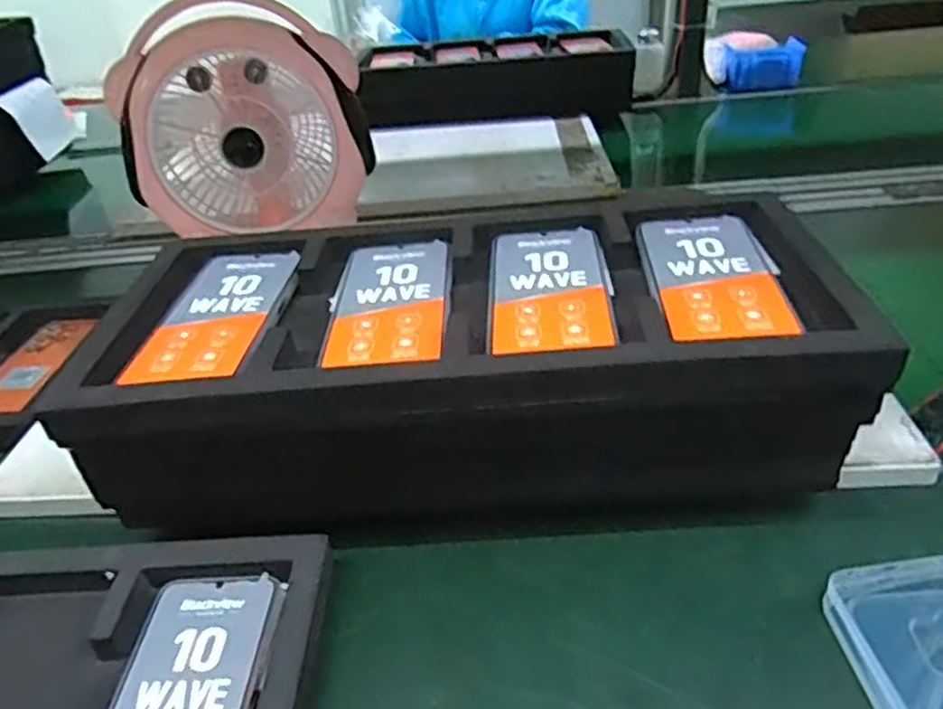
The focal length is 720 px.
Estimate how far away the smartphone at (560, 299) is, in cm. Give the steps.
Opposite edges: (489, 291), (612, 291)
True span across the line of sight ≈ 8.4 cm
Apparent span = 612 − 489 = 123 px
Distance = focal length × true span / apparent span = 720 × 8.4 / 123 = 49.2 cm
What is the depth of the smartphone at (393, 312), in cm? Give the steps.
Opposite edges: (333, 304), (448, 304)
True span across the line of sight ≈ 8.0 cm
Apparent span = 448 − 333 = 115 px
Distance = focal length × true span / apparent span = 720 × 8.0 / 115 = 50.1 cm
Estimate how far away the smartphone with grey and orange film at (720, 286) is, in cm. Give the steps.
Opposite edges: (638, 225), (803, 332)
True span across the line of sight ≈ 13.3 cm
Apparent span = √((803 − 638)² + (332 − 225)²) = 197 px
Distance = focal length × true span / apparent span = 720 × 13.3 / 197 = 48.6 cm
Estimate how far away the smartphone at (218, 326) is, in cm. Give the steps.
Opposite edges: (115, 383), (299, 255)
True span across the line of sight ≈ 15.7 cm
Apparent span = √((299 − 115)² + (383 − 255)²) = 224 px
Distance = focal length × true span / apparent span = 720 × 15.7 / 224 = 50.5 cm
